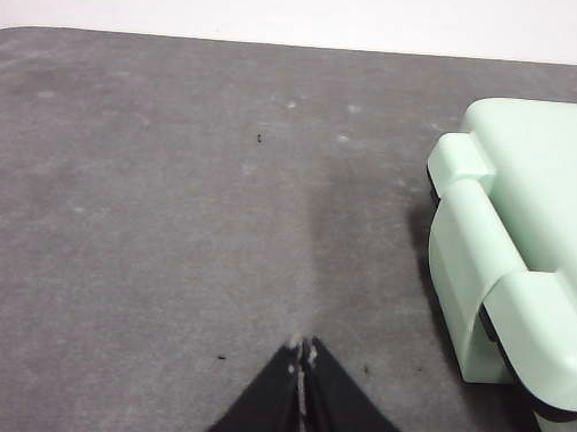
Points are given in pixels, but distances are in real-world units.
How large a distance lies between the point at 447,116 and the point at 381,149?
112 millimetres

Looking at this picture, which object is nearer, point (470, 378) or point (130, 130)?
point (470, 378)

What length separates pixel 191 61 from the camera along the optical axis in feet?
1.995

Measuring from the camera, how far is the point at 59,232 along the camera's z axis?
33.2cm

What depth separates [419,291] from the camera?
11.97 inches

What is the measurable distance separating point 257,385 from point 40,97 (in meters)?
0.481

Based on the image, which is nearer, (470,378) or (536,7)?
(470,378)

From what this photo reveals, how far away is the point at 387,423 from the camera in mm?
79

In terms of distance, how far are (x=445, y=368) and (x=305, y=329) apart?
74 millimetres

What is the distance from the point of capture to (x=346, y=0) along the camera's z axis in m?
0.647

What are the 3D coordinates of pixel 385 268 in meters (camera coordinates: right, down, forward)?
(0.060, 0.033, 0.320)

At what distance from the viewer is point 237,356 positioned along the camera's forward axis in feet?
0.847

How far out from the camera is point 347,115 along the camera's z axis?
20.04 inches

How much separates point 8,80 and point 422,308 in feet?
1.518

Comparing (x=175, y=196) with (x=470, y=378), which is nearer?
(x=470, y=378)

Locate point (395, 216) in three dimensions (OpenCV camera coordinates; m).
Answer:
(0.077, 0.000, 0.369)

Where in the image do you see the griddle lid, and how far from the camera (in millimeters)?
(567, 244), 207 millimeters

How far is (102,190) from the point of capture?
374mm
